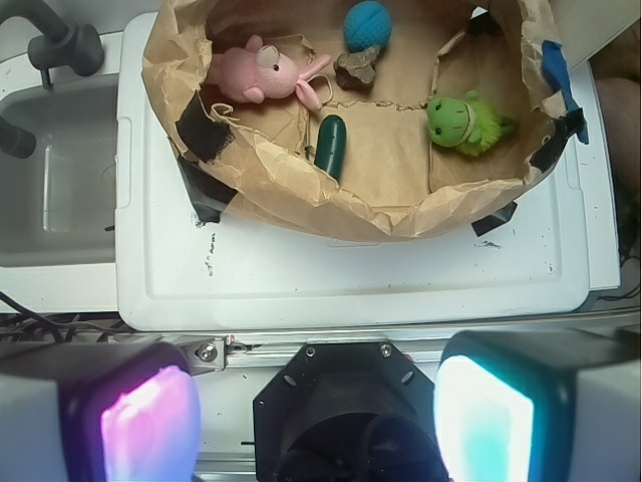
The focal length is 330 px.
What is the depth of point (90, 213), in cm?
37.5
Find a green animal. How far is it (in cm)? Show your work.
Pixel: (466, 126)
Edges: (433, 99), (492, 146)
Span in the image = sqrt((492 - 433)^2 + (146 - 99)^2) = 75 px
Physical span: about 5.9 cm
Distance = focal length * physical span / span in the image = 330 * 5.9 / 75 = 26.0 cm
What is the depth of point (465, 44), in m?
0.280
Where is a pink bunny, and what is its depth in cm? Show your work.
Pixel: (251, 74)
Edges: (262, 101), (272, 46)
Span in the image = sqrt((272 - 262)^2 + (101 - 46)^2) = 56 px
Physical span: about 4.2 cm
Distance = focal length * physical span / span in the image = 330 * 4.2 / 56 = 24.8 cm
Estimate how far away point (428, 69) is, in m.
0.286
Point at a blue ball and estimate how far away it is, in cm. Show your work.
Pixel: (368, 22)
Edges: (344, 26), (391, 26)
Span in the image = 391 - 344 = 47 px
Physical span: about 3.8 cm
Distance = focal length * physical span / span in the image = 330 * 3.8 / 47 = 26.7 cm
